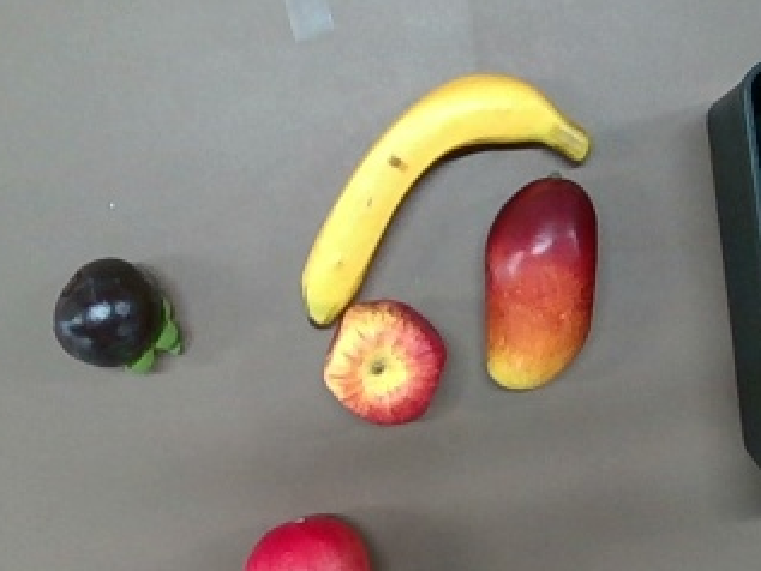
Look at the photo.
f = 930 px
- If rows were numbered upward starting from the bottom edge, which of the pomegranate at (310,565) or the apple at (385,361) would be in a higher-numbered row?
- The apple
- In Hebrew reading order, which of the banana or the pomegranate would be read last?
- The pomegranate
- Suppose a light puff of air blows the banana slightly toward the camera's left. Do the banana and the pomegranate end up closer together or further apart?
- Closer together
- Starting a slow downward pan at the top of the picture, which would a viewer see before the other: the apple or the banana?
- The banana
